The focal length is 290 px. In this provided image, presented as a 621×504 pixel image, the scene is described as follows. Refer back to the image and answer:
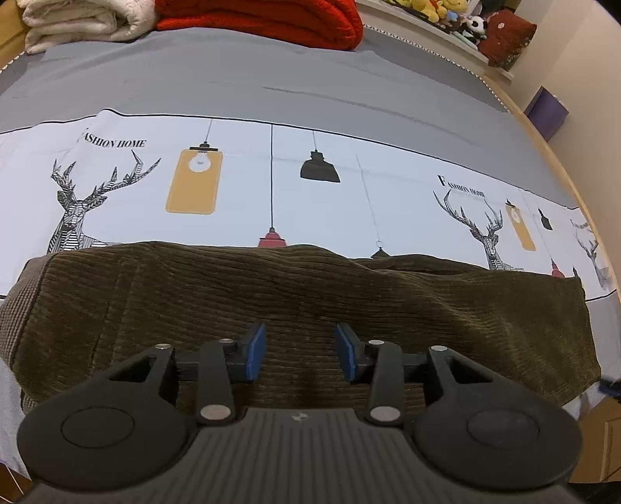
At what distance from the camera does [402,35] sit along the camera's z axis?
3.283 feet

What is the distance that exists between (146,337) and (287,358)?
121 mm

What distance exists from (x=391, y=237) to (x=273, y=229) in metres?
0.157

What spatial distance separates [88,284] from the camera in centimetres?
19.6

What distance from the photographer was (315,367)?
24.6 cm

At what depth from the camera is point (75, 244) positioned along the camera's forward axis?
0.842 ft

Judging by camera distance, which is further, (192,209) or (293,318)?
(192,209)

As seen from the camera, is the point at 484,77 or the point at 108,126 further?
the point at 484,77

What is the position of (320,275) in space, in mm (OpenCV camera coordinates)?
(16, 13, 262)

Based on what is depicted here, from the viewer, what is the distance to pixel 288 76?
0.527 meters

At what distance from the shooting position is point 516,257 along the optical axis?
438mm

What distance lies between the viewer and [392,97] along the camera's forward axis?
605 millimetres

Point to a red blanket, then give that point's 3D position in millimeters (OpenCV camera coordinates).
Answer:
(263, 20), at (-104, -649, 577)

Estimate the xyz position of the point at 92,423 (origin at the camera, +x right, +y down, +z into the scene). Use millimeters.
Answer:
(-49, 38, 47)

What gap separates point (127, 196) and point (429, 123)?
2.085ft

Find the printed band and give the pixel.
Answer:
(271,185)

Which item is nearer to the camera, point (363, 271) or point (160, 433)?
point (160, 433)

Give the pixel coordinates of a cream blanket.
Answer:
[82, 22]

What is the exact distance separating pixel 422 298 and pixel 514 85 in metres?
1.671

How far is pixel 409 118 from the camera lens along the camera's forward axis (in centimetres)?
56.8

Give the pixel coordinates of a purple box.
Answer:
(544, 112)
